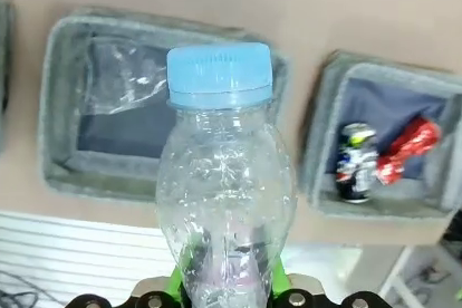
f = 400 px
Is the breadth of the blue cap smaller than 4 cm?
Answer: Yes.
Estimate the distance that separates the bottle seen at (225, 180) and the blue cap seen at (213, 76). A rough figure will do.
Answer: 3 cm.
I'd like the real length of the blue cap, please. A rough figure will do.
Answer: 3 cm.
